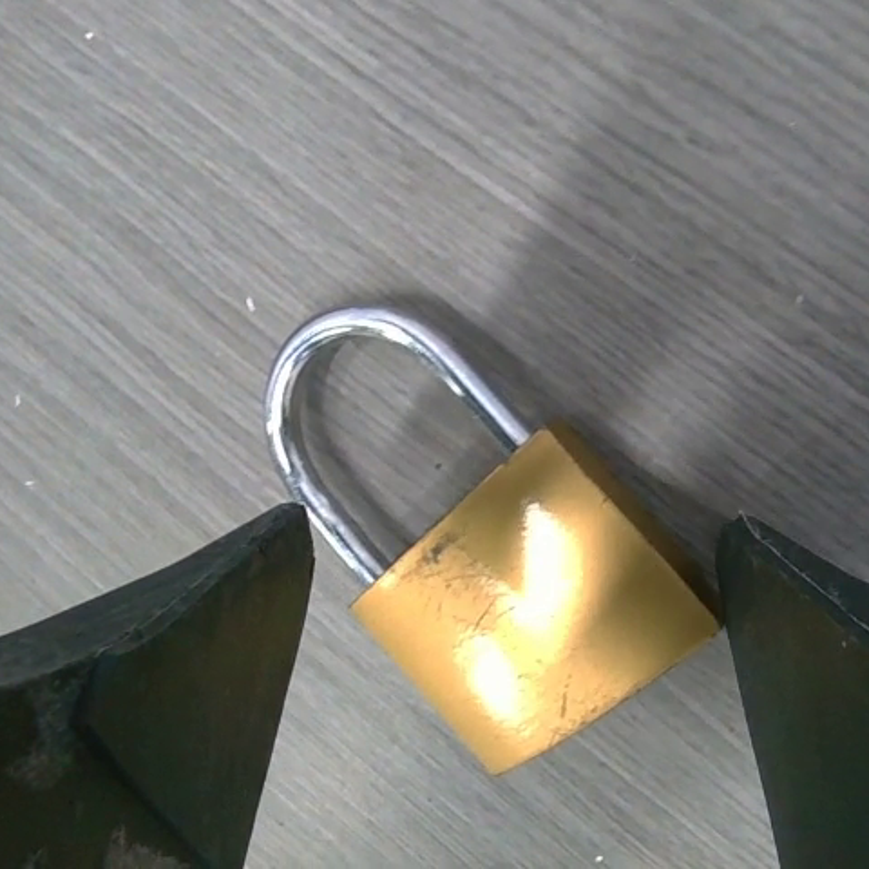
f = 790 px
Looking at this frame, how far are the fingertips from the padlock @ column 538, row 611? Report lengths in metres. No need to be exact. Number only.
0.02
